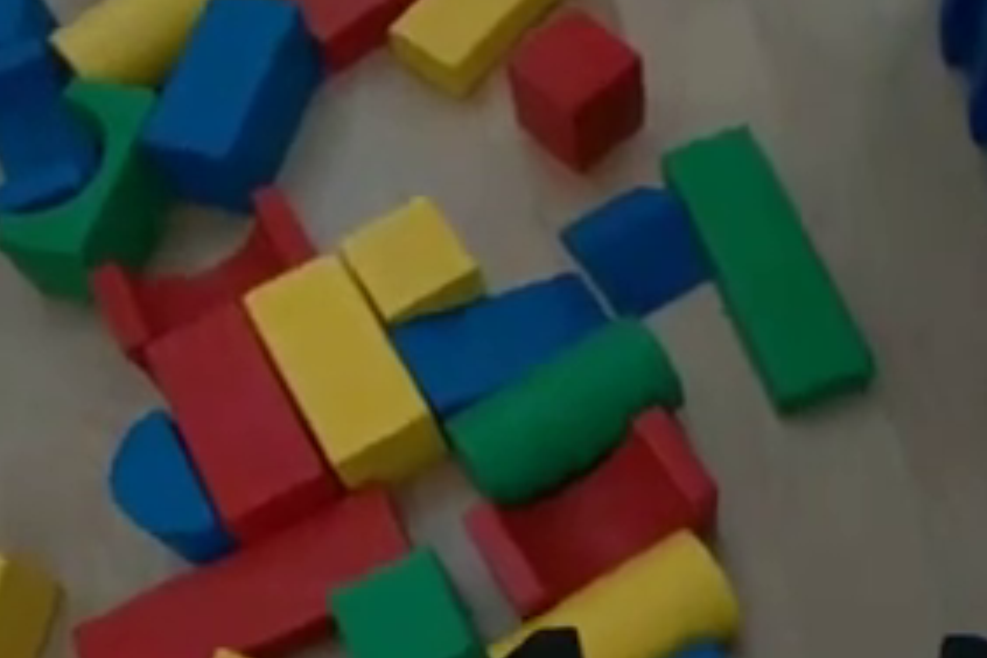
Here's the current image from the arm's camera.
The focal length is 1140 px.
If the robot exchanged the positions of the green block located at (799, 334) and the blue block located at (250, 71), would the blue block located at (250, 71) appear on the right or left of the green block located at (799, 334)?
right
Would sliding the green block located at (799, 334) rightward in the image start closing the horizontal gap to the blue block located at (250, 71)?
no
